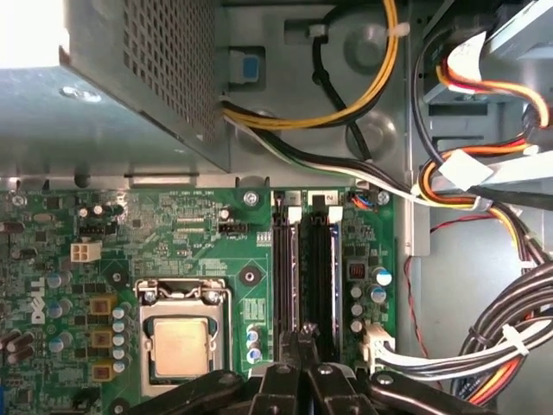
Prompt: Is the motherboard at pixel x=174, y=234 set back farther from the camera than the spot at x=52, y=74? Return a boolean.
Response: true

